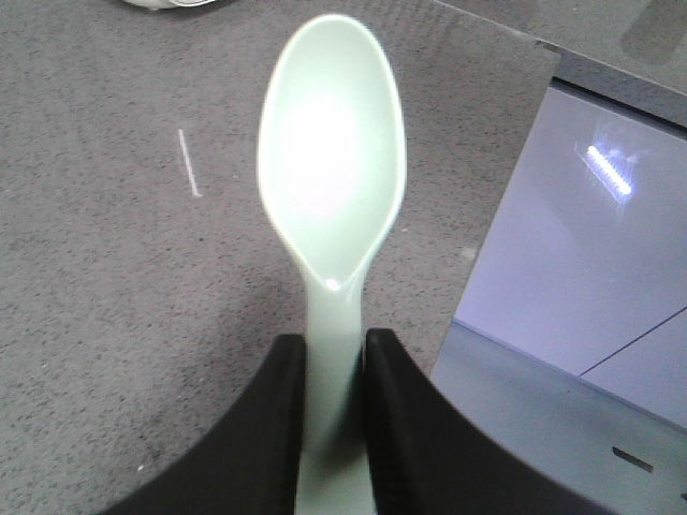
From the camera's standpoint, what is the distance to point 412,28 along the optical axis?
64.3cm

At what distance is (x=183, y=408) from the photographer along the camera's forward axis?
0.366 metres

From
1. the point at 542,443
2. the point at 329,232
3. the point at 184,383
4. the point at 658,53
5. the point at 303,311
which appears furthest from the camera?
the point at 542,443

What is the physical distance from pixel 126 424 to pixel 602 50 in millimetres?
660

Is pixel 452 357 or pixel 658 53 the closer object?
pixel 658 53

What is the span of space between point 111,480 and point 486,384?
1092mm

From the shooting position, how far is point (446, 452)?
0.237ft

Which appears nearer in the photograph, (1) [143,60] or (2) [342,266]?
(2) [342,266]

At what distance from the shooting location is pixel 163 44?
0.575 meters

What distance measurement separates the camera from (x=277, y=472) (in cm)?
6.8

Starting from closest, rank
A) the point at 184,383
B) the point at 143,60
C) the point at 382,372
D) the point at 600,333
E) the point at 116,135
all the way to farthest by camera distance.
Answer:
the point at 382,372
the point at 184,383
the point at 116,135
the point at 143,60
the point at 600,333

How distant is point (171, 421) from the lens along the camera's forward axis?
360 mm

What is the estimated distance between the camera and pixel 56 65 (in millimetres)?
539

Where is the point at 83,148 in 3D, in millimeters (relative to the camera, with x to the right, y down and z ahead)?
(-226, -76, 484)

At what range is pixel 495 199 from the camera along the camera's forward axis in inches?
19.93

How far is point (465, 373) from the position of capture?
1.284 m

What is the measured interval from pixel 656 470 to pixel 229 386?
4.105 feet

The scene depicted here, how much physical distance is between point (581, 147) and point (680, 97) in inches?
5.50

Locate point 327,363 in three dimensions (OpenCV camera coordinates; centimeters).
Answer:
(-0.1, 2.8, 11.4)

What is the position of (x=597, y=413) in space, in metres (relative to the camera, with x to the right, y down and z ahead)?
(0.635, 0.434, 1.274)

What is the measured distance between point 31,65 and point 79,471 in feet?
1.318

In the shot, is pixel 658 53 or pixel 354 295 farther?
pixel 658 53

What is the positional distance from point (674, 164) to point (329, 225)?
2.459ft
